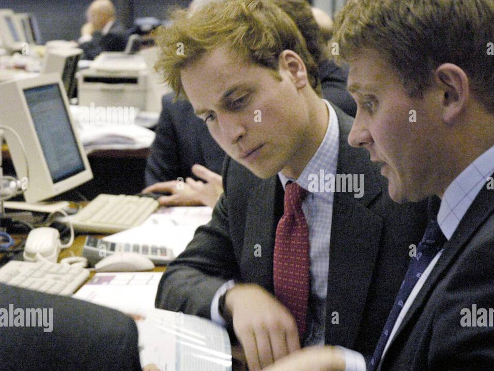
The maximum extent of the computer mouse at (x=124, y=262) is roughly 0.10 m.
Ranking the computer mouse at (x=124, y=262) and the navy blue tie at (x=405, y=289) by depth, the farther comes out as the computer mouse.
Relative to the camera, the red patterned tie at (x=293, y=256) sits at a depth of 1.70 m.
